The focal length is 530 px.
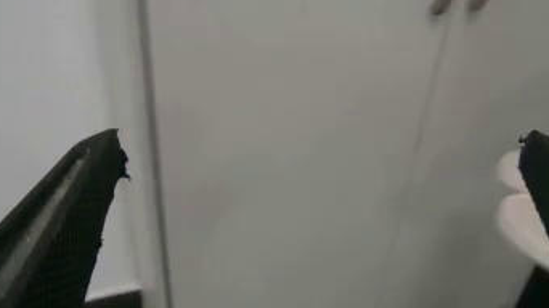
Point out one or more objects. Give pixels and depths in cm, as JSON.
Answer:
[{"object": "cabinet", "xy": [300, 111], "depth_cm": 33.6}]

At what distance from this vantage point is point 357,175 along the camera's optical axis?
0.393m

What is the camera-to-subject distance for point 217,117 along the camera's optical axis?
312 mm

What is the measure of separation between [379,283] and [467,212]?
0.350 ft

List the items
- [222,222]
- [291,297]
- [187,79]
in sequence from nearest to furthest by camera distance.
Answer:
1. [187,79]
2. [222,222]
3. [291,297]

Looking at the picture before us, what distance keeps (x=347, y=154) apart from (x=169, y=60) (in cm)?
15.5

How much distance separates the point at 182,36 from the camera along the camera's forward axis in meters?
0.274

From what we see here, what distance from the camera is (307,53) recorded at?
31.4 cm

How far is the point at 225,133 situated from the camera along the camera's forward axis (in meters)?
0.321

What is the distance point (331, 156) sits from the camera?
370mm

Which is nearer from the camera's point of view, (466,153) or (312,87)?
(312,87)

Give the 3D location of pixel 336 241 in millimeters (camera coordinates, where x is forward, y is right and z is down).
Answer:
(430, 51, 73)

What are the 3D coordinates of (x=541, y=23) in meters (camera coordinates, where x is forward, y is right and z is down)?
(0.382, 0.197, -0.097)

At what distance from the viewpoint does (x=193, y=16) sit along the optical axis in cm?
27.1

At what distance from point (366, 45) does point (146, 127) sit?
0.473 ft

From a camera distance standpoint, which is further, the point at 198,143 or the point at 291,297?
the point at 291,297

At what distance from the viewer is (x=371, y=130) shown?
372 mm

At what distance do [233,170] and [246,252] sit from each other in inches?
3.22
